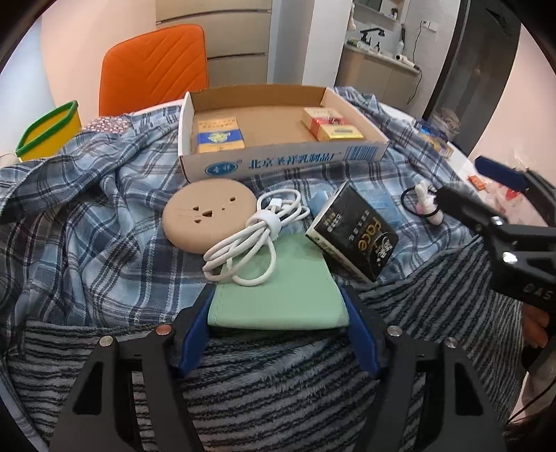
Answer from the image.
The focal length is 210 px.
the spot at pixel column 389, row 303 depth value (centimetres): 14.4
the spot at pixel column 321, row 366 distance to camera (centimetres): 8.8
closer to viewer the spot at pixel column 290, row 244 vs the spot at pixel column 300, row 410: spot at pixel column 300, row 410
